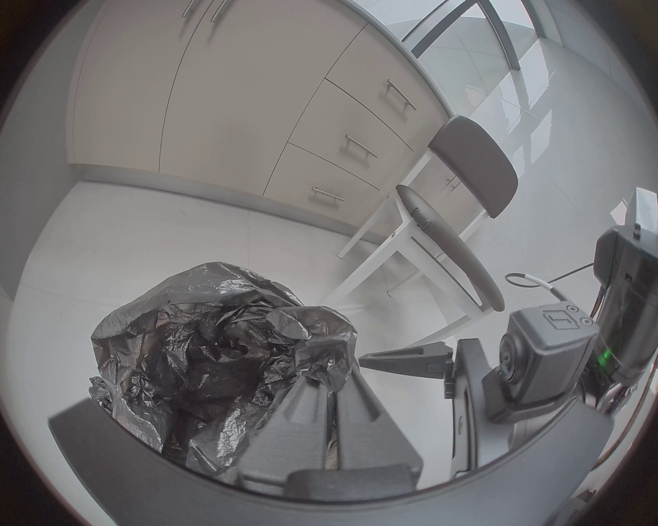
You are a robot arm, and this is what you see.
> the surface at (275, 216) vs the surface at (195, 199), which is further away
The surface at (275, 216).
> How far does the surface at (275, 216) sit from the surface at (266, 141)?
353 millimeters.
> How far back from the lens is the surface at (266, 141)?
459 millimeters.
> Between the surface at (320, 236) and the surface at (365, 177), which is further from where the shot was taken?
The surface at (320, 236).
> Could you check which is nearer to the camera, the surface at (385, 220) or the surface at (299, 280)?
The surface at (299, 280).
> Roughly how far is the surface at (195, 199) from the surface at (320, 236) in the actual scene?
577 millimeters.
